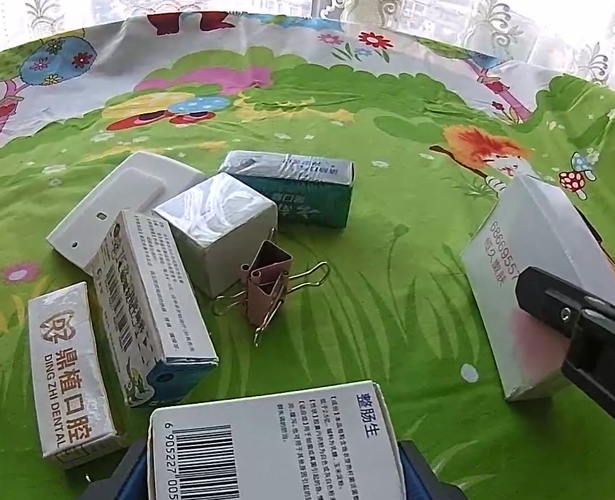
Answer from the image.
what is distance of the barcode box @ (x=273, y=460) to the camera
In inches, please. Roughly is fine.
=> 4 inches
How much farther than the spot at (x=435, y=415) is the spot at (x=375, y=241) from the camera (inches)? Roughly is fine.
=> 3 inches
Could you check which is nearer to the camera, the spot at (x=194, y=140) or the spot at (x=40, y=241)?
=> the spot at (x=40, y=241)
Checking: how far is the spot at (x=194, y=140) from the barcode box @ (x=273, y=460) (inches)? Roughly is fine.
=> 10 inches
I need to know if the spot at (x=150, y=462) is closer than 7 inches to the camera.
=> yes
